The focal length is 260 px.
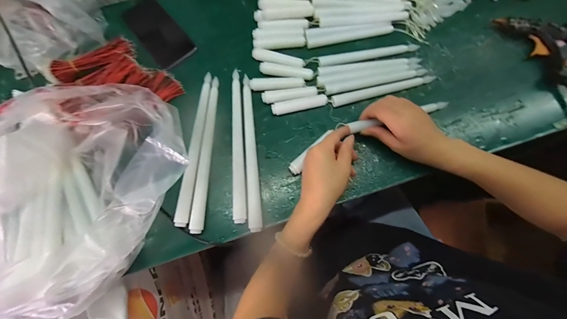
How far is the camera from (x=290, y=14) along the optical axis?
0.452 meters

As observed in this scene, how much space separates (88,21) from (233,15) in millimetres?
241

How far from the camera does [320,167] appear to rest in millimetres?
338

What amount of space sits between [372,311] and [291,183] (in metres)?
0.193

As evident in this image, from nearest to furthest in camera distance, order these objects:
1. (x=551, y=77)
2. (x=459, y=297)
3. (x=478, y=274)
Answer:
(x=459, y=297)
(x=478, y=274)
(x=551, y=77)

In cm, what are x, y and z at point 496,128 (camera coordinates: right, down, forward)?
(33.3, -4.8, 40.0)

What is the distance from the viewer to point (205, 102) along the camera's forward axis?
0.423 m

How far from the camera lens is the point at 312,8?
0.443 meters

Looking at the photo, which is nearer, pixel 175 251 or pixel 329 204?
pixel 329 204

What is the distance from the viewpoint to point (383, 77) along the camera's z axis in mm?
425

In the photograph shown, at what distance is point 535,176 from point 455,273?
0.171 m

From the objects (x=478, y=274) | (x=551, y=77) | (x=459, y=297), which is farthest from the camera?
(x=551, y=77)

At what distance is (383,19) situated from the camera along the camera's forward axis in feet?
1.484

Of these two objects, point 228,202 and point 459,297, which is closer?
point 459,297

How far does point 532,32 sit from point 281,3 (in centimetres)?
42.3

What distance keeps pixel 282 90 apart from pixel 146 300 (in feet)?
1.689

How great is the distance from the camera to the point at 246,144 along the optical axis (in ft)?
1.332

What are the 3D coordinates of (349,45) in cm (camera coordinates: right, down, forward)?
(11.7, -20.1, 45.2)

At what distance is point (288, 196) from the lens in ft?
1.278

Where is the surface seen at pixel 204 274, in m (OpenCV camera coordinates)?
(-0.303, 0.443, 0.984)

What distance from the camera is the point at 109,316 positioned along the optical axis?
0.387m

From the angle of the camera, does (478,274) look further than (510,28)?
No

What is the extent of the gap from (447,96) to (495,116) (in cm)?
7.8
